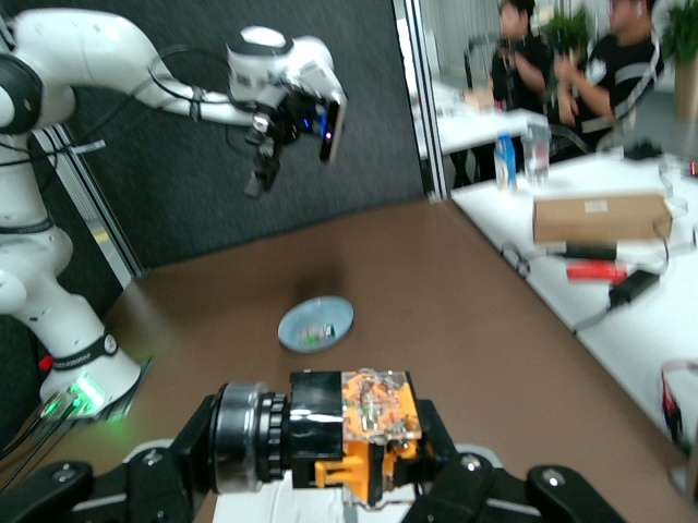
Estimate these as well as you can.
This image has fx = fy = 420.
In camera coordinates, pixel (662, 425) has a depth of 0.60 m.
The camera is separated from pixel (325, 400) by 0.14 m.
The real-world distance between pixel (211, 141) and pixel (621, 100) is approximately 2.14 m.
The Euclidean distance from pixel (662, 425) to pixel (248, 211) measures 1.35 m.
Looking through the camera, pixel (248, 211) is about 1.57 m away.
